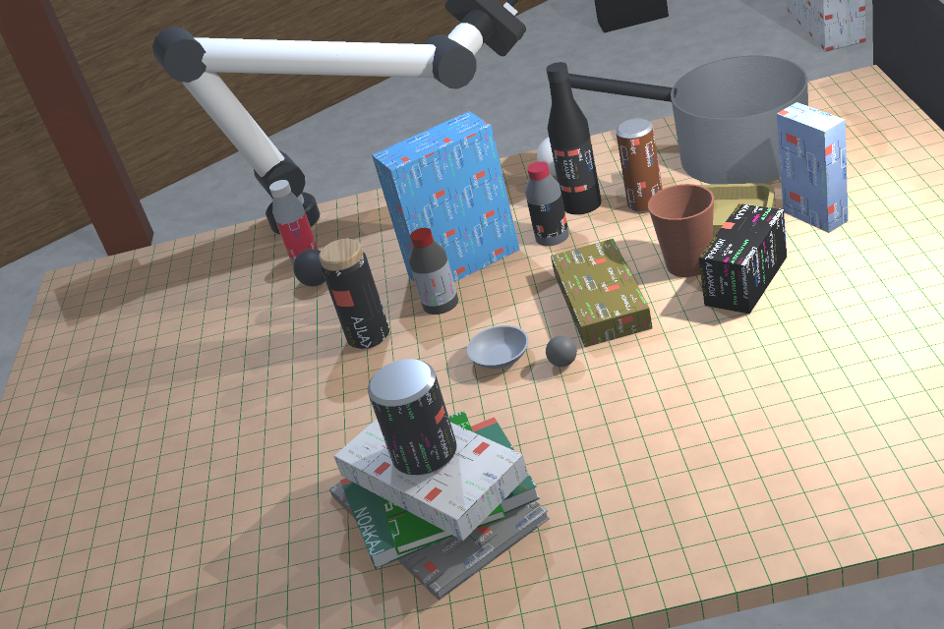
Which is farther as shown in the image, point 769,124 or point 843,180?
point 769,124

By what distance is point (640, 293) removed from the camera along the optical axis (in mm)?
1507

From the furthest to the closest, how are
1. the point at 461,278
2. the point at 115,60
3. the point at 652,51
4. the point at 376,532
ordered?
the point at 652,51, the point at 115,60, the point at 461,278, the point at 376,532

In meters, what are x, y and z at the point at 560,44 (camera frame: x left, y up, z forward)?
(-0.323, 0.992, 4.259)

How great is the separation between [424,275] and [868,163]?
26.64 inches

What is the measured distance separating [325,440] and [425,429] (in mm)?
280

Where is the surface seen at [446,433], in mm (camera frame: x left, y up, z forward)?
(27, -128, 1246)

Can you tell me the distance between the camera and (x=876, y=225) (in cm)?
157.3

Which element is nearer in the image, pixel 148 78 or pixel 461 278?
pixel 461 278

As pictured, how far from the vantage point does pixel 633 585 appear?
1.177 meters

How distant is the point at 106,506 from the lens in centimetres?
145.1

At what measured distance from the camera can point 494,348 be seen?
60.31 inches

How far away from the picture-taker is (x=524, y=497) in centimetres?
127.6

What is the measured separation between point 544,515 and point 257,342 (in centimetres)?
58.6

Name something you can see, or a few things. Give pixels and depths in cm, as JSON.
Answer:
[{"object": "bottle", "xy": [291, 220], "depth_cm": 176.0}]

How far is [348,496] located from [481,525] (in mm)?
172

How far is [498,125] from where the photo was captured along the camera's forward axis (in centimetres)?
385.4

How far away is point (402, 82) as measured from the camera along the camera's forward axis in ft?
14.093
